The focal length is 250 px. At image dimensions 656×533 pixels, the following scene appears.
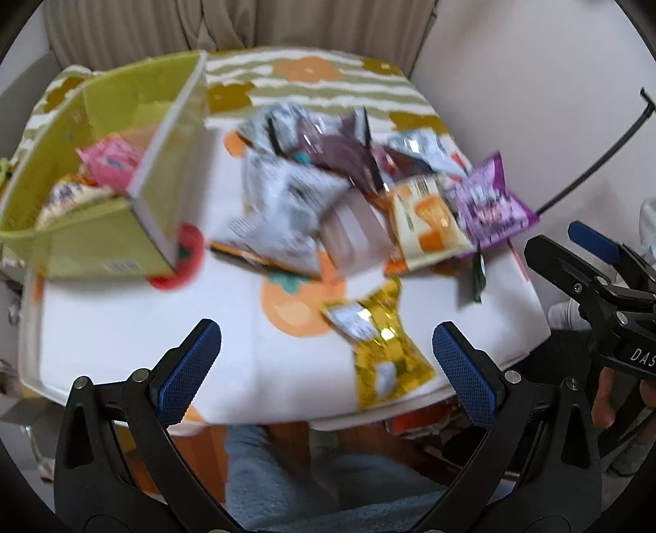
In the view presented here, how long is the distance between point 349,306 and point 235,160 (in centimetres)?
25.3

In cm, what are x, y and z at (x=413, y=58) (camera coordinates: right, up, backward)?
(47.1, 105.7, -100.9)

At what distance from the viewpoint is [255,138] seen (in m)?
0.303

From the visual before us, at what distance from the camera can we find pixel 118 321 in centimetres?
19.9

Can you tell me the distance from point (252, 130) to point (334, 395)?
33.7cm

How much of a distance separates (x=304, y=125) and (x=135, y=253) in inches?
9.56

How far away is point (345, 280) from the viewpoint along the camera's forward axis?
0.268m

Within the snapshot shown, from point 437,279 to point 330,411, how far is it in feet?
0.635

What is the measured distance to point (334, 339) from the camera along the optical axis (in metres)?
0.238

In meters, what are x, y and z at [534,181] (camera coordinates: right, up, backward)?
(0.693, 0.240, -0.602)

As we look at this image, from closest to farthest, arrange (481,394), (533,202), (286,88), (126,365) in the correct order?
(481,394) → (126,365) → (533,202) → (286,88)

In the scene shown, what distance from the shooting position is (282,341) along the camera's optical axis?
0.229 m

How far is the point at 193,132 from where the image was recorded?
0.260 m

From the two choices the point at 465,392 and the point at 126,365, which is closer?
the point at 465,392

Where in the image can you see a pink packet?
[111,164]

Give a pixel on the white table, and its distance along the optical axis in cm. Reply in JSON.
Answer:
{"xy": [123, 328], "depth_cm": 19.7}

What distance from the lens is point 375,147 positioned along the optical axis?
0.316 m

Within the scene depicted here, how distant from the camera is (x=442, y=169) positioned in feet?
0.940

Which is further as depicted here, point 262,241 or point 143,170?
point 262,241
